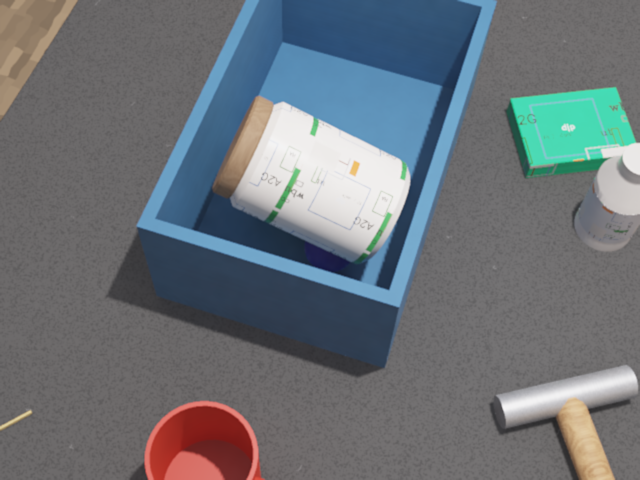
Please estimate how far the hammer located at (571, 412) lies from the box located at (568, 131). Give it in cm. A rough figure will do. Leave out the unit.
27
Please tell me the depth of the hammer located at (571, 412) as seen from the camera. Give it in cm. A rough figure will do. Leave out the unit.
75
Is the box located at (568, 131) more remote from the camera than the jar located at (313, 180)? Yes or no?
Yes
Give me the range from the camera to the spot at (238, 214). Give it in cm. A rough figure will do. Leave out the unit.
85
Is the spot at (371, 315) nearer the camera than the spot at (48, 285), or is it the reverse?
spot at (371, 315)
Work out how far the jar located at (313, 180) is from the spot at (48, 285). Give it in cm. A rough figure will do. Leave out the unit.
27
